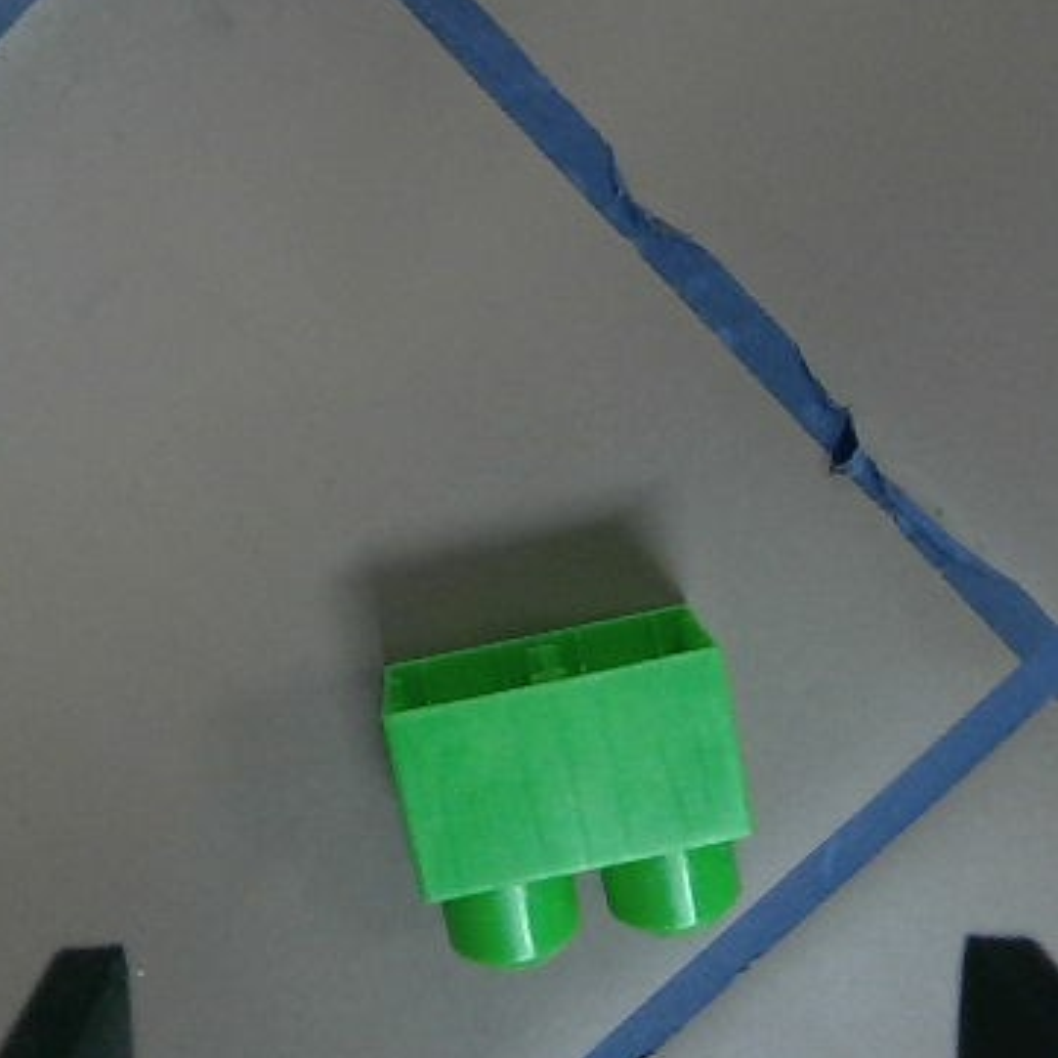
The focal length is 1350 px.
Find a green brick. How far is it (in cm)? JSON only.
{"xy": [558, 754], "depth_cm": 24.4}
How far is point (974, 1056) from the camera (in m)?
0.142
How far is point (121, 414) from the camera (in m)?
0.265
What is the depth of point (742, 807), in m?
0.246
